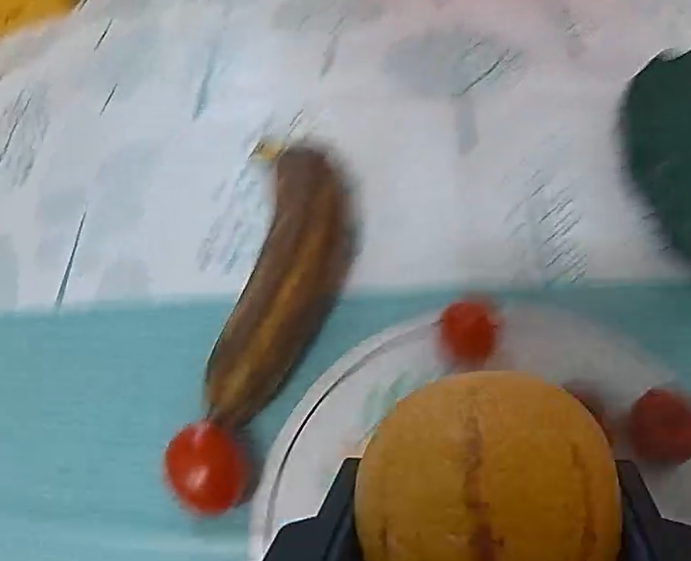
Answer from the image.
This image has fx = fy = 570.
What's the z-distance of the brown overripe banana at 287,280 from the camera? 9.1 inches.
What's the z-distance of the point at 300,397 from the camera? 9.4 inches.
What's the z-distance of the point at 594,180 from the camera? 11.2 inches.
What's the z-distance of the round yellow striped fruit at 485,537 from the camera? 2.9 inches.
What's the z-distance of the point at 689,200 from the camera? 10.1 inches.
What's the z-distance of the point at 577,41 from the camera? 14.0 inches.
